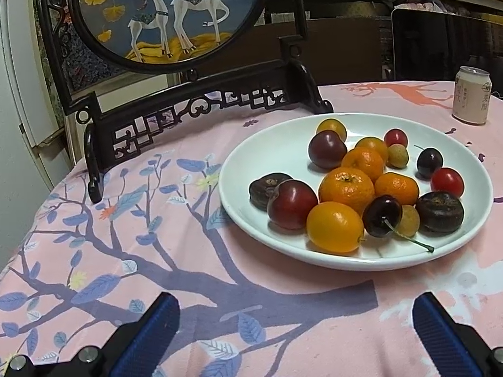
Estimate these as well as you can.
Judging by the image, how wide do you think the dark cherry at x=385, y=209 is?
a: 3.0 cm
b: 5.7 cm
a

Tell me: the dark cherry at x=385, y=209 or the plate at x=277, y=147, which is nearer the camera?
a: the dark cherry
b: the plate
a

Please tell me the depth of the red tomato at x=445, y=179 as seen from the camera.
a: 23.2 cm
b: 15.1 cm
a

